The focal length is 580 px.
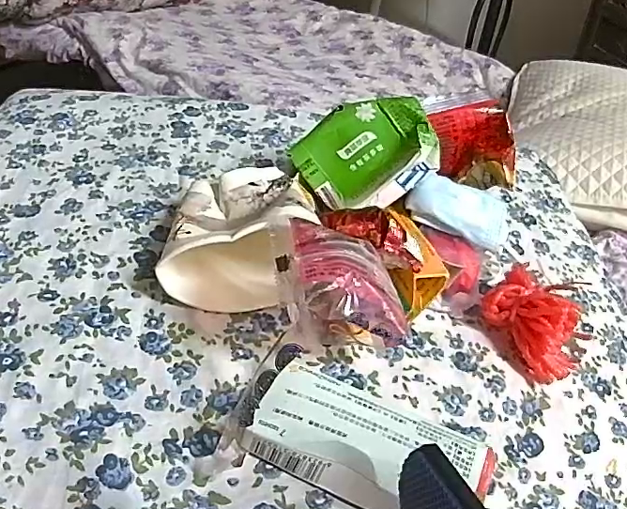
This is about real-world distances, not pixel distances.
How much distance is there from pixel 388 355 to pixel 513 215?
0.667ft

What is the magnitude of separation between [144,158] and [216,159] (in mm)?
52

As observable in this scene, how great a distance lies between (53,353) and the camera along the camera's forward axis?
0.827 feet

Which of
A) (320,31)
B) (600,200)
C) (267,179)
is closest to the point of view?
(267,179)

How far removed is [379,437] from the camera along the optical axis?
0.230m

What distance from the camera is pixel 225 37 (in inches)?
46.67

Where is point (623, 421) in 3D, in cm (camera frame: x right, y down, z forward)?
(19.0, 9.1, 29.8)

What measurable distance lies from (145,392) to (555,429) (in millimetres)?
215

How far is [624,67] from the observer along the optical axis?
115.6 centimetres

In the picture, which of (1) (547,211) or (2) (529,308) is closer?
(2) (529,308)

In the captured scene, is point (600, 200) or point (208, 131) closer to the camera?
point (208, 131)

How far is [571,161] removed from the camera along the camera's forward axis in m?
0.673

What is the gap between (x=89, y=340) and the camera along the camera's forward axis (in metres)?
0.264

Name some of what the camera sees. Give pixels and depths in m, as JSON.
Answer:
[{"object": "white pillow", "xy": [624, 151], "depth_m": 0.653}, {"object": "white pouch", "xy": [221, 245], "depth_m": 0.282}, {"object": "green packet", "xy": [361, 151], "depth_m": 0.340}, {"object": "blue face mask", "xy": [460, 212], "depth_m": 0.338}, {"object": "white medicine box", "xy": [361, 433], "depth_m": 0.231}, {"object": "blue-flowered bed cover", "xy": [70, 405], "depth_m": 0.234}]

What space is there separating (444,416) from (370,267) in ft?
0.304

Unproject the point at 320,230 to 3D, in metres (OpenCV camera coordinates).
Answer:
(0.003, -0.010, 0.245)

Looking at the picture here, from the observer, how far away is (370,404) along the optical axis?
24.6 centimetres

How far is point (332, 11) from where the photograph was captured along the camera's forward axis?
1.386 m
